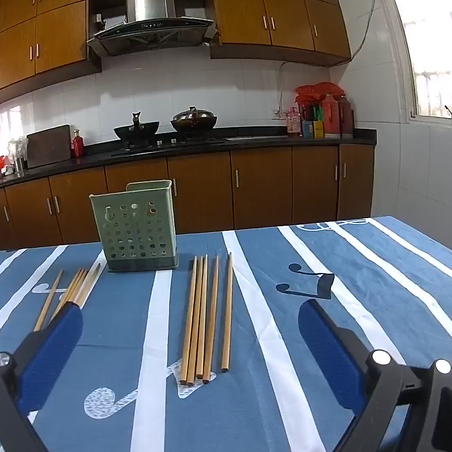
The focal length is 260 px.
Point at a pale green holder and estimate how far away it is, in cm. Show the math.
Position in the image: (134, 220)
Edges: (97, 230), (174, 223)
Size in pixels = sqrt((174 - 97)**2 + (230 - 223)**2) = 77 px
Actual size ~ 13.1 cm
Depth = focal length * actual size / size in pixels = 260 * 13.1 / 77 = 44.2 cm
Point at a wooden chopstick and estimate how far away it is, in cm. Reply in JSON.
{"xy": [214, 279], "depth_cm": 39.7}
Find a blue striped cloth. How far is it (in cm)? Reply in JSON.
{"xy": [130, 436], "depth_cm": 16.8}
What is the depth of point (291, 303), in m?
0.32
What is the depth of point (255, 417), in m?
0.18
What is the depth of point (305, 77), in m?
1.86
